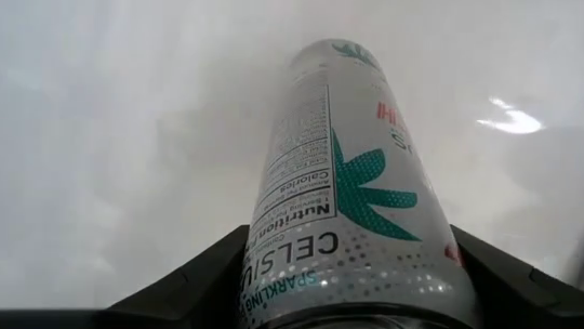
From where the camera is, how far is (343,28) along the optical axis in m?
0.202

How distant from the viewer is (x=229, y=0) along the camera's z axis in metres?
0.188

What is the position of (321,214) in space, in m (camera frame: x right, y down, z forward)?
(0.007, 0.011, 0.077)

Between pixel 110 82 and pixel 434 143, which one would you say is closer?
pixel 110 82

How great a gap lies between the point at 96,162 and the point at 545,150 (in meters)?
0.298

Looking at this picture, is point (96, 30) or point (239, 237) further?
point (96, 30)

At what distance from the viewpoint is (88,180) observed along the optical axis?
200 millimetres

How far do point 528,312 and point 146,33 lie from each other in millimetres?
196

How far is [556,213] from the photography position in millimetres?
264

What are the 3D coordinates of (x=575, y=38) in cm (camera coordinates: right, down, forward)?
(19.0, -8.4, 22.8)

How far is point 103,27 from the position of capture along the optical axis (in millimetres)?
182

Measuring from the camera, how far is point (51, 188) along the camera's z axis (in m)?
0.197

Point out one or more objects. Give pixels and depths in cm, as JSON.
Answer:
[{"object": "white glossy worktop", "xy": [84, 143], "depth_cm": 19.4}]

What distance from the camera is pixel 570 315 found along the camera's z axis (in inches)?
2.09

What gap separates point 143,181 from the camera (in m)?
0.205

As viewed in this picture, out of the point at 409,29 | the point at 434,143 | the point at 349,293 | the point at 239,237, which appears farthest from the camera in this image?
the point at 434,143

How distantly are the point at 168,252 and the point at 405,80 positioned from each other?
182 mm

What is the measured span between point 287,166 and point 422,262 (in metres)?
0.044
